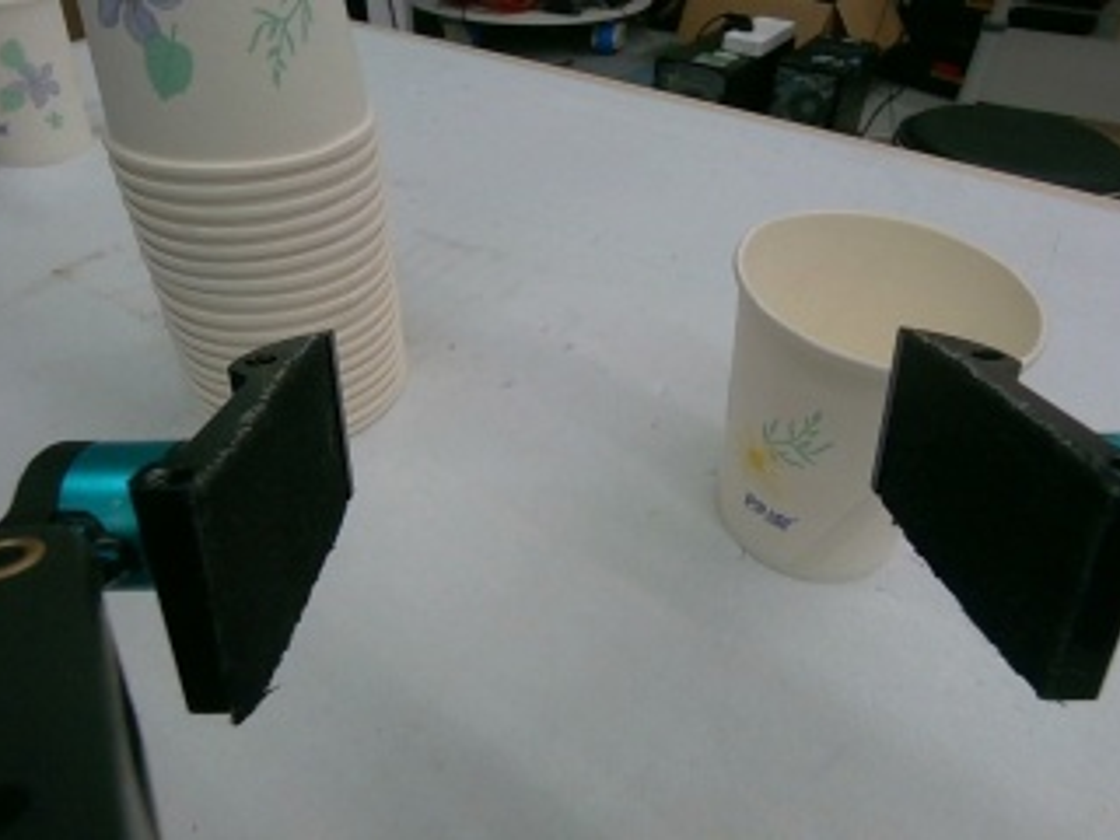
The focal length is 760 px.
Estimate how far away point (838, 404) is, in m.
0.171
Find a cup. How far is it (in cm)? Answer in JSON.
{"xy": [848, 274], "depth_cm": 21.4}
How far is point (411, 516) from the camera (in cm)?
22.4
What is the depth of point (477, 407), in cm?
26.2
